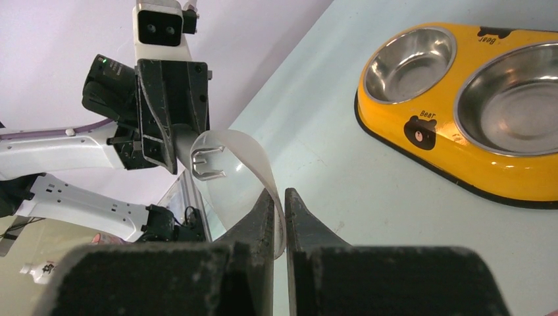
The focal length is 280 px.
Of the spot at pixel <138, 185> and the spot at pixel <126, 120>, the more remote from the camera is the spot at pixel <138, 185>.
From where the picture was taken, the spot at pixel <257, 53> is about 79.6 cm away.
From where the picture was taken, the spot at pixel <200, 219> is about 71.8 cm away.
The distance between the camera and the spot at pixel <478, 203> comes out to 32.3 cm.
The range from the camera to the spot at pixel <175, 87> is 29.3 cm.
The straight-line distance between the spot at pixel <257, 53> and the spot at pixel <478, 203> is 65.6 cm.
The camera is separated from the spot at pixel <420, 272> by 3.2 cm.
